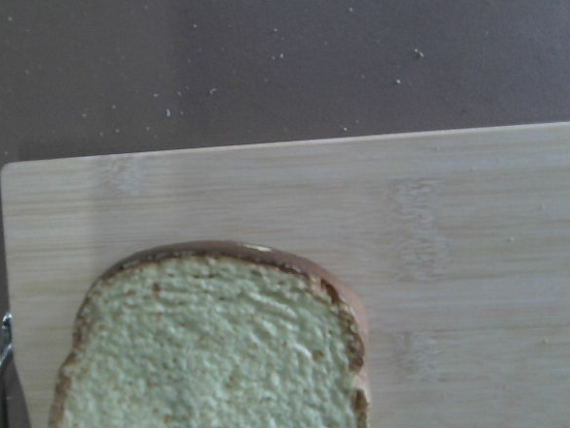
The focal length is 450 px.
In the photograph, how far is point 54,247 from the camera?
0.177 metres

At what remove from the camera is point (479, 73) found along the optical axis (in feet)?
0.587

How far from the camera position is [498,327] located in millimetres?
166

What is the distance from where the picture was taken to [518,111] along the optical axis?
0.179 m

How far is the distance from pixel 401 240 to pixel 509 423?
0.260ft

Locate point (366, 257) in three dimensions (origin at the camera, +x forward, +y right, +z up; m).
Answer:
(0.169, 0.031, -0.016)

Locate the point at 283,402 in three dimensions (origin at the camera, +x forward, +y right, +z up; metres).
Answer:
(0.153, -0.001, -0.064)

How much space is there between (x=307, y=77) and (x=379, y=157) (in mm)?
46

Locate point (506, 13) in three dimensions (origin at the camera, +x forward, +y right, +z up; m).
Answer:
(0.177, 0.088, 0.080)

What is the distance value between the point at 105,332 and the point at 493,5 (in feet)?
0.631

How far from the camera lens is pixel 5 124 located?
0.193 metres

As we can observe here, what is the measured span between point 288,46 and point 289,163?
5.1 cm

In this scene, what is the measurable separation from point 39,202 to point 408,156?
145mm

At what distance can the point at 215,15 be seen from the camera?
18.5 centimetres

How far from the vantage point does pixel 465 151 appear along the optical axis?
16.6cm

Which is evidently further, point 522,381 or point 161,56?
point 161,56

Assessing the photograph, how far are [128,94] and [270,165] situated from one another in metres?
0.071

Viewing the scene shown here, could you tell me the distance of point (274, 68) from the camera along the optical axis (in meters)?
0.184

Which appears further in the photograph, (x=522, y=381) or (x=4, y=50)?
(x=4, y=50)

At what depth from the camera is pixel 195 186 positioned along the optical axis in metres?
0.173

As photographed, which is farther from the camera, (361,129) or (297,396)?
(361,129)
